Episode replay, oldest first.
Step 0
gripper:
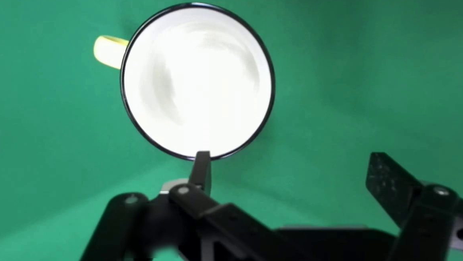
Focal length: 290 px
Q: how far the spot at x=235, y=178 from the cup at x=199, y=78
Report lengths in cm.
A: 11.8 centimetres
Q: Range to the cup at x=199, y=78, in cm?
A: 21.5 centimetres
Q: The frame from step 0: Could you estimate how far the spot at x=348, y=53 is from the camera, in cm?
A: 25.6 centimetres
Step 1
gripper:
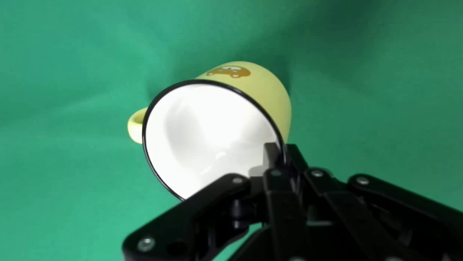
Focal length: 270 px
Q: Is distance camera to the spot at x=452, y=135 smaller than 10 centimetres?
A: no
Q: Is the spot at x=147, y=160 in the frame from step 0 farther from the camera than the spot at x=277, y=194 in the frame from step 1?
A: yes
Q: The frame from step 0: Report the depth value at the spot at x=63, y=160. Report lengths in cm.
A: 29.0 centimetres
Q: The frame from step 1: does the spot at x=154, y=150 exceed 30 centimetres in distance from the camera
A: no
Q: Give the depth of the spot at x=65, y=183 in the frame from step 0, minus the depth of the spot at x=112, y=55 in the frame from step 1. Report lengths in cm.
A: 5.3 centimetres
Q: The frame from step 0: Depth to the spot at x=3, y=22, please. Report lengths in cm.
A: 25.6 centimetres
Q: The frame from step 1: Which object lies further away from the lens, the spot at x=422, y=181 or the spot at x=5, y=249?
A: the spot at x=5, y=249
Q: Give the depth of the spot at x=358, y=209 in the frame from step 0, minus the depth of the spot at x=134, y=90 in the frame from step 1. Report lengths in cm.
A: 4.1 centimetres
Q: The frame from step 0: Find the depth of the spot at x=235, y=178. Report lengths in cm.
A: 29.1 centimetres
